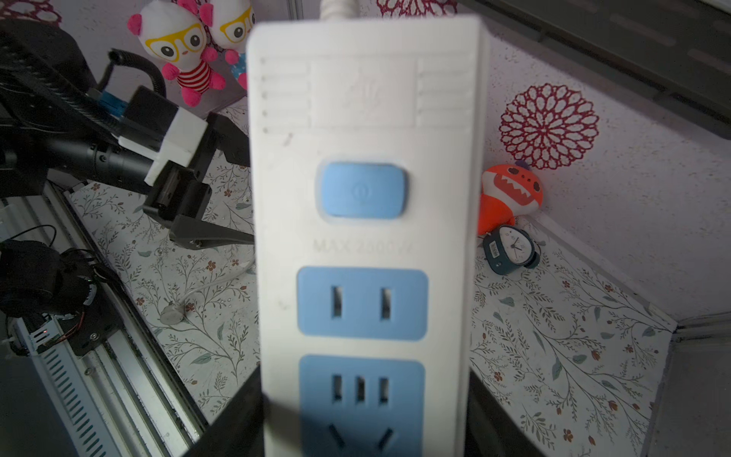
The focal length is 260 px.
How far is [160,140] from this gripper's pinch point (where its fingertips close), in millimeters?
255

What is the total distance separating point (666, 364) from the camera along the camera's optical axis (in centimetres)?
49.2

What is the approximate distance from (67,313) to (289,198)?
648 millimetres

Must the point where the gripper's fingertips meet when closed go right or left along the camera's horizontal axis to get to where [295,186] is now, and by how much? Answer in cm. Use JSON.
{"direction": "left", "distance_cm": 1.6}

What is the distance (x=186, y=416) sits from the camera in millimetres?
410

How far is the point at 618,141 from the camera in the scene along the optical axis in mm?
450

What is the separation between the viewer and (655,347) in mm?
505

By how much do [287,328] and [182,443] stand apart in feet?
1.68

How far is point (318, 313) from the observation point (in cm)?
6.2

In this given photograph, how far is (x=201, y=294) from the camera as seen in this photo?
492mm

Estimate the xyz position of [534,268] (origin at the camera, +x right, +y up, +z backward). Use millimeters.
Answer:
(379, -93, -564)

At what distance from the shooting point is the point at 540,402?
45.0cm

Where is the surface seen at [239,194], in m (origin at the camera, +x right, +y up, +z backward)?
(-0.289, 0.063, -0.596)

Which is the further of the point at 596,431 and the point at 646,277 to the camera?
the point at 646,277

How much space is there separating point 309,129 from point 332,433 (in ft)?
0.23

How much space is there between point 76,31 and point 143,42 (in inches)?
3.92

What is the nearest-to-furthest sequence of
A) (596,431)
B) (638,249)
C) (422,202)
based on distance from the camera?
(422,202) → (596,431) → (638,249)

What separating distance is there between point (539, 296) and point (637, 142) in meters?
0.31

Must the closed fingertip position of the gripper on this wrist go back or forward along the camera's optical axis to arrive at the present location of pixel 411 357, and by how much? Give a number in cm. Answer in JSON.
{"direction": "back", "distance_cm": 3.4}

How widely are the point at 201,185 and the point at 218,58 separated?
0.56 m

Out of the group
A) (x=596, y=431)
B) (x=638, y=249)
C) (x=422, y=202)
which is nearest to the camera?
(x=422, y=202)

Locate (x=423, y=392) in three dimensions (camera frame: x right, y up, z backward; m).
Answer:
(0.015, -0.038, -0.062)

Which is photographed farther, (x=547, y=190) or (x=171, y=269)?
(x=547, y=190)

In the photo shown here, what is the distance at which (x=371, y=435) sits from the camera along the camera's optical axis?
0.209ft

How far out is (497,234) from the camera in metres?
0.54

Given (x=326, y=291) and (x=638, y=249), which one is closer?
(x=326, y=291)

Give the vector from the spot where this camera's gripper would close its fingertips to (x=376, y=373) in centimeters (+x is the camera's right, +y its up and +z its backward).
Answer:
(0.3, 1.7, 3.3)
